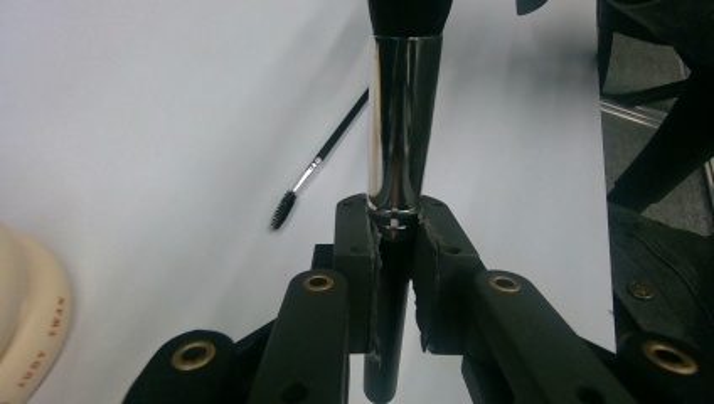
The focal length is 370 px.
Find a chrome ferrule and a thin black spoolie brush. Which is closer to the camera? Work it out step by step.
Chrome ferrule: pixel (404, 76), depth ≈ 7.8 cm
Thin black spoolie brush: pixel (288, 199), depth ≈ 22.5 cm
Comparison: 7.8 < 22.5
Answer: chrome ferrule
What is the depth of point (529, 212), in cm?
24.9
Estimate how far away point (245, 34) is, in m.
0.302
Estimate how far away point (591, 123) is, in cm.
30.0
